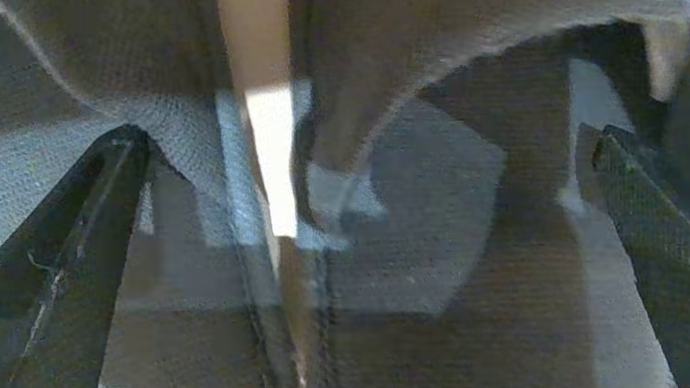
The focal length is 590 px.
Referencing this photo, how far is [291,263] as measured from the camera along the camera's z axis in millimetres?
133

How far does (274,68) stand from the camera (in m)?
0.143

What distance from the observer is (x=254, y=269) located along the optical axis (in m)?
0.121

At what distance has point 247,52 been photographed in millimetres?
143

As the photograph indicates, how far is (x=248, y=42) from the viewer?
14.2 centimetres

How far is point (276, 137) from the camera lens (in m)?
0.144

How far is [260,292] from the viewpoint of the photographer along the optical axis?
0.124m
